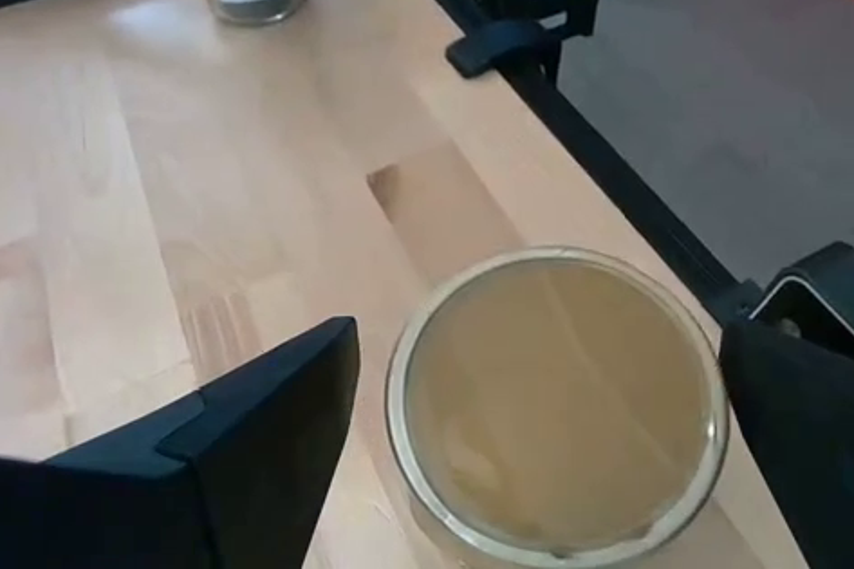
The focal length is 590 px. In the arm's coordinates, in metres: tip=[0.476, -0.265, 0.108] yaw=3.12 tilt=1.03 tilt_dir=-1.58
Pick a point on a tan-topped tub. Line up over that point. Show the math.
Tan-topped tub: at (555, 398)
Spot straight below the gripper: (538, 351)
Gap right in the image ≈ 0.002 m
Gap up in the image ≈ -0.011 m
Image right, in the arm's axes = (cos(yaw), sin(yaw)) = (cos(3.12), sin(3.12)) = (-1.000, 0.022)
Image up, in the arm's axes = (-sin(yaw), cos(yaw)) = (-0.022, -1.000)
Move = gap right * image right + gap up * image up = 0.002 * (-1.000, 0.022) + (-0.011) * (-0.022, -1.000) = (-0.002, 0.011) m
New position = tip + move = (0.476, -0.265) + (-0.002, 0.011) = (0.474, -0.254) m
Length of the move = sqrt((-0.002)^2 + 0.011^2) = 0.011 m
Lined up already (within 0.02 m)? 0.011 < 0.02, so yes
